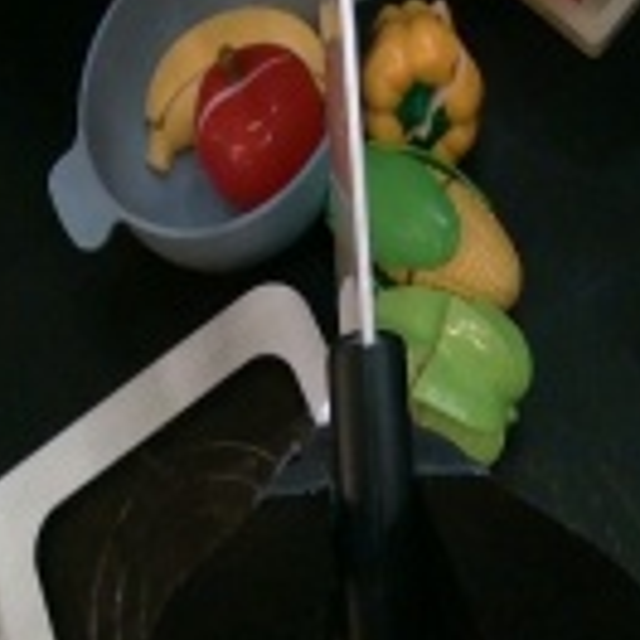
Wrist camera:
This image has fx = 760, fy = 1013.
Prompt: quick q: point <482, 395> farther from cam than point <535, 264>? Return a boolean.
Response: false

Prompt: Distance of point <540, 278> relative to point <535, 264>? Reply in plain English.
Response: I get 0.7 centimeters.

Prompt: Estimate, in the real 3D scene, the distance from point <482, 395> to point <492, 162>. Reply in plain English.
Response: About 12.1 centimeters.

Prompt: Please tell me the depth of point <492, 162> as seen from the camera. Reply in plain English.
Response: It's 40.8 centimeters away.

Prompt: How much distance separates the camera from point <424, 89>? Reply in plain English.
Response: Depth: 38.6 centimeters.

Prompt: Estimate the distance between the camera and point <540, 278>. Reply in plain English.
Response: About 38.0 centimeters from the camera.

